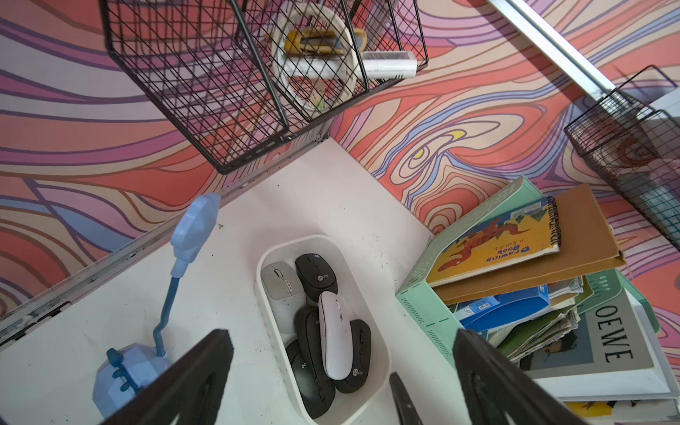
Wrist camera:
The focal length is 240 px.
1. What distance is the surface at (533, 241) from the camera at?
0.411 metres
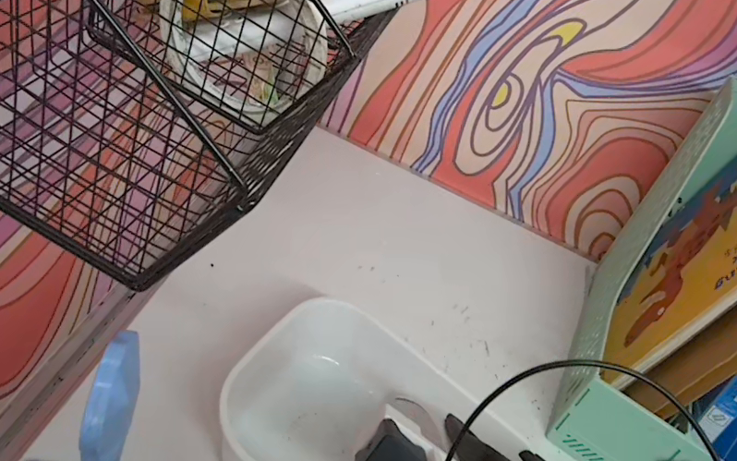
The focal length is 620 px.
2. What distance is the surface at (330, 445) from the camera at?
0.527 metres
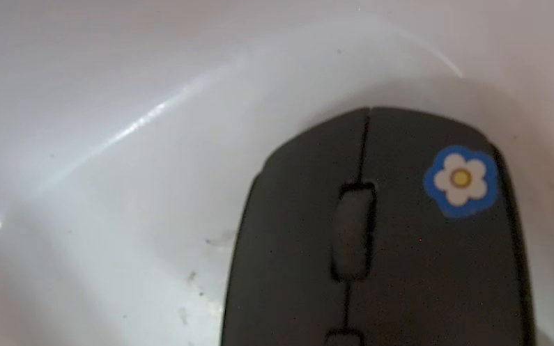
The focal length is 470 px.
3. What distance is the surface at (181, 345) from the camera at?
0.125 metres
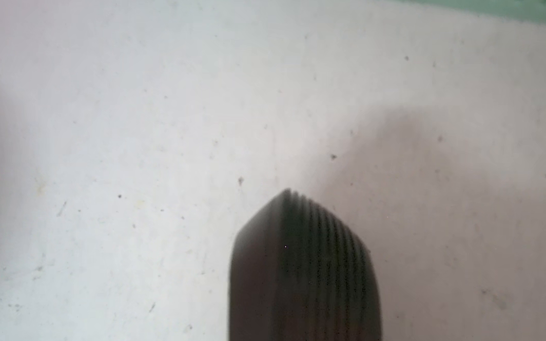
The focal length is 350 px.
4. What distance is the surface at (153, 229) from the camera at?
0.144 metres
